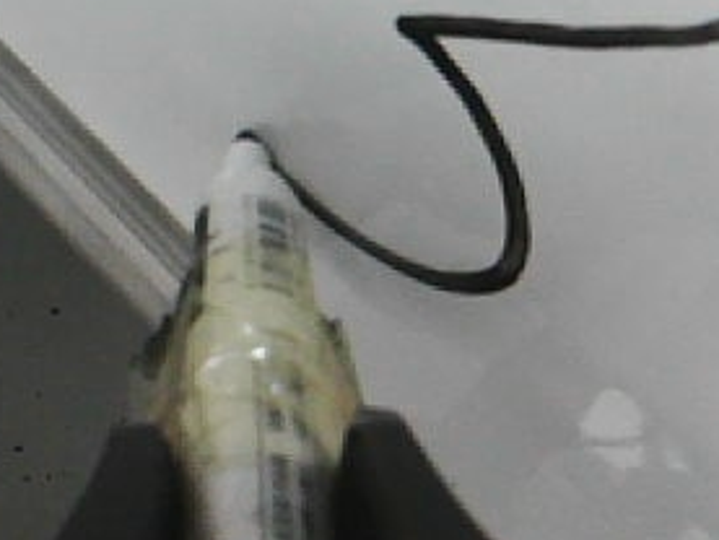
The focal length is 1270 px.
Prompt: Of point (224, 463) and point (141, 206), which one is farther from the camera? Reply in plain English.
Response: Between point (224, 463) and point (141, 206), the one that lies farther from the camera is point (141, 206).

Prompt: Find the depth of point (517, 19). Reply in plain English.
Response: Seen from the camera, point (517, 19) lies at a depth of 0.155 metres.

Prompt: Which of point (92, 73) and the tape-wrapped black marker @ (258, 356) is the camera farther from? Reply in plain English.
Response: Of point (92, 73) and the tape-wrapped black marker @ (258, 356), the one sitting further away is point (92, 73).

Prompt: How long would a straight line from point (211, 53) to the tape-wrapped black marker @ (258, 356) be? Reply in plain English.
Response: distance from point (211, 53) to the tape-wrapped black marker @ (258, 356) is roughly 0.075 metres

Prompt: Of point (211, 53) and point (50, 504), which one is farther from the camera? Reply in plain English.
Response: Of the pair point (50, 504) and point (211, 53), the one farther out is point (50, 504).

